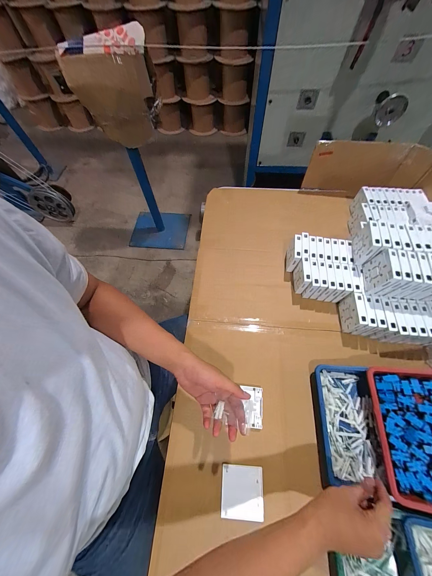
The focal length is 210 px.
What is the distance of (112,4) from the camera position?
1.363 meters

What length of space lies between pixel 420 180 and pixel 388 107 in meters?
0.507

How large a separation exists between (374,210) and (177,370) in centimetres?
77.3

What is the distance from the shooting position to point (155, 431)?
0.478 m

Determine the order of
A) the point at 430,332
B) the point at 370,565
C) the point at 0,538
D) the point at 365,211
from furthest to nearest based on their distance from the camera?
the point at 365,211
the point at 430,332
the point at 370,565
the point at 0,538

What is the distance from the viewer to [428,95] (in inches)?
41.04

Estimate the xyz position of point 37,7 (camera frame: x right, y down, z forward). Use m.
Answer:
(-1.322, -2.069, 1.529)

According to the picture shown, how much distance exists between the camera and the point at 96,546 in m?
0.379

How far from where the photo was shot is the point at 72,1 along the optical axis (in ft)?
4.464

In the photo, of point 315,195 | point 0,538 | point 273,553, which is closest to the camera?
point 0,538

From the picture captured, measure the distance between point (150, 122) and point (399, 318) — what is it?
124.3cm

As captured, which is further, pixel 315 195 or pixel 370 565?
pixel 315 195

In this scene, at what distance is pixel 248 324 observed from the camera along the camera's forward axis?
0.602 m

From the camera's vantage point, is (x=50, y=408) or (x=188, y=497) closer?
(x=50, y=408)

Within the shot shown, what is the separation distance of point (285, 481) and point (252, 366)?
239 mm

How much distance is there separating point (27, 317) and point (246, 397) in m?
0.344

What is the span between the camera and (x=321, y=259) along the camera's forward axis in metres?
0.597

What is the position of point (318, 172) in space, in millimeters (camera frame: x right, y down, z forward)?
(404, -453, 813)

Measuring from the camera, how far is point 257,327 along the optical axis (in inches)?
23.70

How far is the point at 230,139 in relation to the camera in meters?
2.237

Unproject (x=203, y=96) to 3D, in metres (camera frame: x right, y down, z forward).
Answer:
(-0.123, -1.876, 2.026)

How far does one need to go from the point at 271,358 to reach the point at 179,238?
53.57 inches
